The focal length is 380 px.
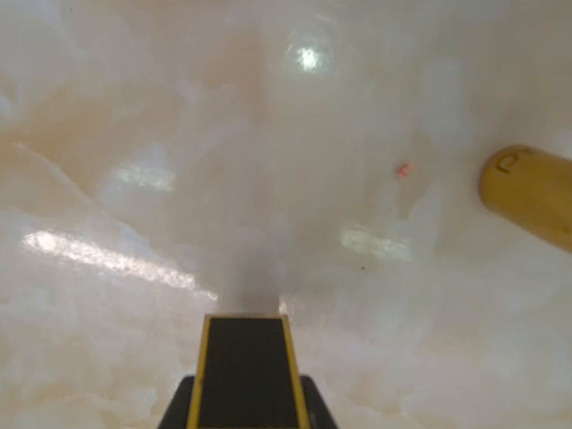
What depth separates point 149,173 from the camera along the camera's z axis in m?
0.11

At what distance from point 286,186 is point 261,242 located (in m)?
0.02

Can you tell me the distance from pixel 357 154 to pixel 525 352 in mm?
82

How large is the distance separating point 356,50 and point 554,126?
58 millimetres

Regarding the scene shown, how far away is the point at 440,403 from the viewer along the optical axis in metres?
0.14

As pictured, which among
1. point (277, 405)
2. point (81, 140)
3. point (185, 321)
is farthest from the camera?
point (185, 321)

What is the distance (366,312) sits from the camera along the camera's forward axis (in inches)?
4.93

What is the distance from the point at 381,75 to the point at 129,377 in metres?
0.12

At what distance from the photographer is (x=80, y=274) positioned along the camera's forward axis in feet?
0.38

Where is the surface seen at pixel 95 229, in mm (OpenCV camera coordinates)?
(-57, 4, 110)

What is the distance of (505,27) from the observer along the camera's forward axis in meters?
0.10

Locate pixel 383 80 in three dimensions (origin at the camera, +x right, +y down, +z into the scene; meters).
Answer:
(0.025, -0.034, 0.103)

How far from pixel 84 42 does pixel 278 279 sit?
8.3cm

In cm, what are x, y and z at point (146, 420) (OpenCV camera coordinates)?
(-4.9, 6.6, 13.3)

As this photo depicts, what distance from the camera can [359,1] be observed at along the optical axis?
0.10 m

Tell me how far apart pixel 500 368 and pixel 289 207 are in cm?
8.6

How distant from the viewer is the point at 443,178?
11.3 centimetres

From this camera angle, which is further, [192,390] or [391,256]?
[391,256]

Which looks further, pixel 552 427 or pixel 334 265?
pixel 552 427

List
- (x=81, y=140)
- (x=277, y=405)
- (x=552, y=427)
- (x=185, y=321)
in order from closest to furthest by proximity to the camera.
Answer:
(x=277, y=405), (x=81, y=140), (x=185, y=321), (x=552, y=427)

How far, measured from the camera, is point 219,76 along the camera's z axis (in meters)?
0.10

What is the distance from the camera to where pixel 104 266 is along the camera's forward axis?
11.4cm
